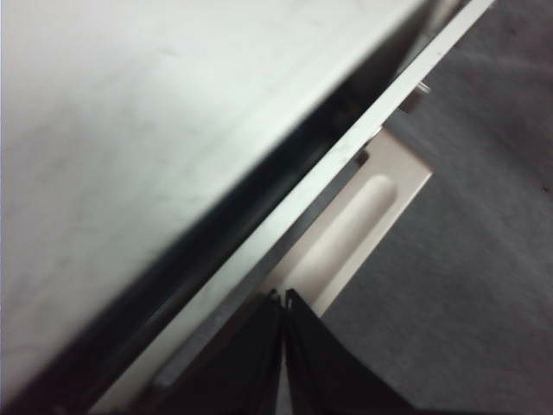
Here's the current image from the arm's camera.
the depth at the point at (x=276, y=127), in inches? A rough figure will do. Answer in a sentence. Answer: It's roughly 5 inches from the lens.
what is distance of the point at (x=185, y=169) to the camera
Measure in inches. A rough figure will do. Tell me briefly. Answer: 5 inches from the camera.
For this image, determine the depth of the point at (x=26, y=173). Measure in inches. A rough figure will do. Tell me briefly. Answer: Depth: 5 inches.
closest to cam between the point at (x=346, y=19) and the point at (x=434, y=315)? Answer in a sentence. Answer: The nearer one is the point at (x=346, y=19).
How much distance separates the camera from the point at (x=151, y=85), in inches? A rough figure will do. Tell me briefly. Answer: About 5 inches.
